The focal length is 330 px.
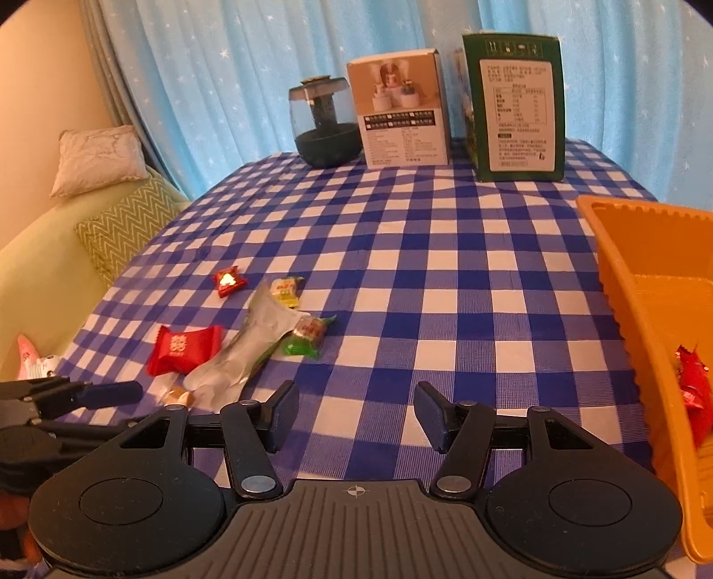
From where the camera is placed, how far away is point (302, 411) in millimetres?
215

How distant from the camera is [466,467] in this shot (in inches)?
2.43

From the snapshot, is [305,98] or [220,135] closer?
[305,98]

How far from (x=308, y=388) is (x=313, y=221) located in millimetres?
244

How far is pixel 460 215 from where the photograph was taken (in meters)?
0.348

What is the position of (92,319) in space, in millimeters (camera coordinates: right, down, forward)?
(-373, 16, 364)

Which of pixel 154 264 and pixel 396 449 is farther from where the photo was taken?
pixel 154 264

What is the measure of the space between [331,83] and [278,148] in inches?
21.49

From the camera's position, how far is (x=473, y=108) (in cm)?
34.0

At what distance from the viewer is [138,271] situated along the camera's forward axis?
429 millimetres

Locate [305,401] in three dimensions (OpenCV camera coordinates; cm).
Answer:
(-3.4, 6.4, 22.0)

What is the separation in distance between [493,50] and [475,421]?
0.408 metres

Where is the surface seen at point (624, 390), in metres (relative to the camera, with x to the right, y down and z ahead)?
(0.179, 0.055, 0.163)

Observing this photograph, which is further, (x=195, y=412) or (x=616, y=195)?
(x=616, y=195)

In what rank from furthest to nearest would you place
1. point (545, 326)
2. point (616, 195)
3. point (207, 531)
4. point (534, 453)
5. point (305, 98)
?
point (305, 98)
point (616, 195)
point (545, 326)
point (534, 453)
point (207, 531)

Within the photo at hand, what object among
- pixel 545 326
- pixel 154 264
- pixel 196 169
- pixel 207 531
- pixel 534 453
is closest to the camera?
pixel 207 531

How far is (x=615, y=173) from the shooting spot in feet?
1.214

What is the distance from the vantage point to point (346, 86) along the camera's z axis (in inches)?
19.35

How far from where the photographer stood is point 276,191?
525 mm

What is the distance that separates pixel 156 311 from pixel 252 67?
2.767 ft

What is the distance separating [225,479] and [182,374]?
4.70 inches

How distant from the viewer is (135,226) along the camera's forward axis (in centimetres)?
101.1

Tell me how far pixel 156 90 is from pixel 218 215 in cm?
103.9
